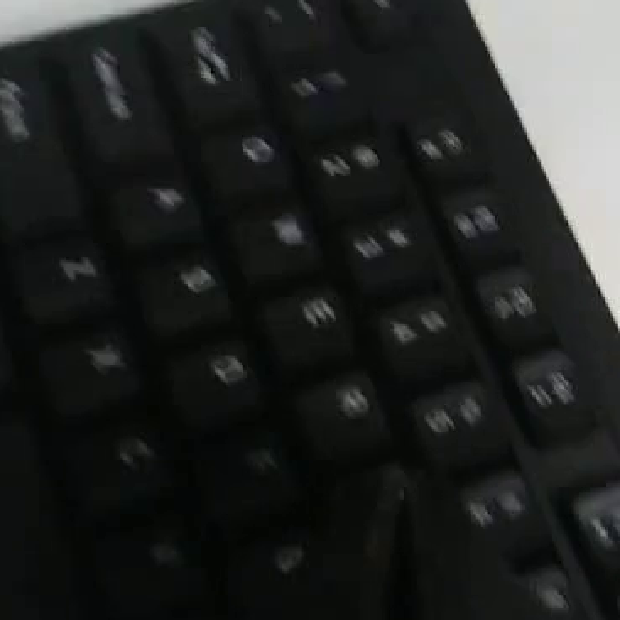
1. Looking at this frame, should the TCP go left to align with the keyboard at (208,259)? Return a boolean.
True
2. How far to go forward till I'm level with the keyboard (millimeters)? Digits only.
49
